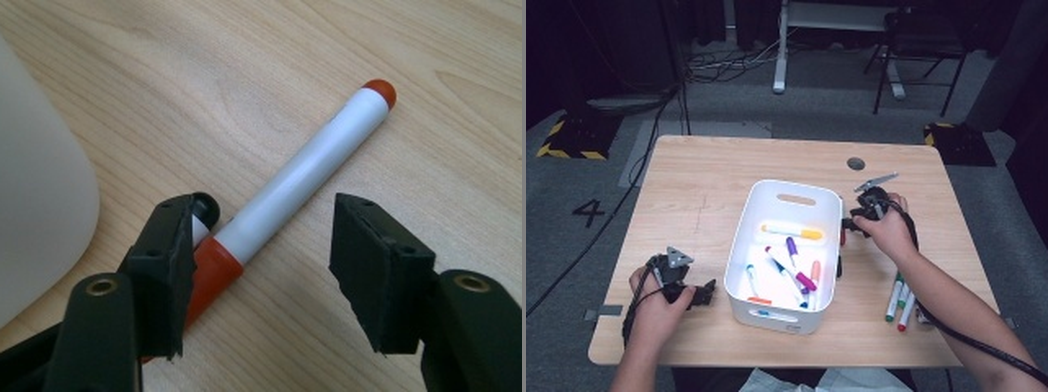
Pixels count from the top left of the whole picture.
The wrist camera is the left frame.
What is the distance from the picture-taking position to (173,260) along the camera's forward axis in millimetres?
71

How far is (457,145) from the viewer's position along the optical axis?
0.474 ft

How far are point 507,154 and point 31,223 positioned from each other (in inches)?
6.51

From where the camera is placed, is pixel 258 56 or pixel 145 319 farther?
pixel 258 56

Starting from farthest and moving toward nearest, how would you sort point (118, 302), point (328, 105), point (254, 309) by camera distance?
1. point (328, 105)
2. point (254, 309)
3. point (118, 302)

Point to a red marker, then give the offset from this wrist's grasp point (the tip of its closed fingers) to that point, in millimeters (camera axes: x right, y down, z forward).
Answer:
[312, 172], offset (18, -17, 15)

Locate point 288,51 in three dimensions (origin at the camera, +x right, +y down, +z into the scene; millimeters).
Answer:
(12, -65, 161)

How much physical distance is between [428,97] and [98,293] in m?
0.145

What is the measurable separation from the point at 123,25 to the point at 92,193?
9.7 cm

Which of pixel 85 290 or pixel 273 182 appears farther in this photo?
pixel 273 182

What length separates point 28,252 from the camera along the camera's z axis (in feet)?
0.304

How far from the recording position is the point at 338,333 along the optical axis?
120 millimetres

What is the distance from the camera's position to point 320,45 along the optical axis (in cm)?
16.2

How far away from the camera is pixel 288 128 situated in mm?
147

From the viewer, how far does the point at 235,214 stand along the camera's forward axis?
4.93 inches

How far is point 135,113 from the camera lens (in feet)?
0.491

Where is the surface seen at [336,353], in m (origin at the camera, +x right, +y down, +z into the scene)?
(0.025, 0.052, 0.118)
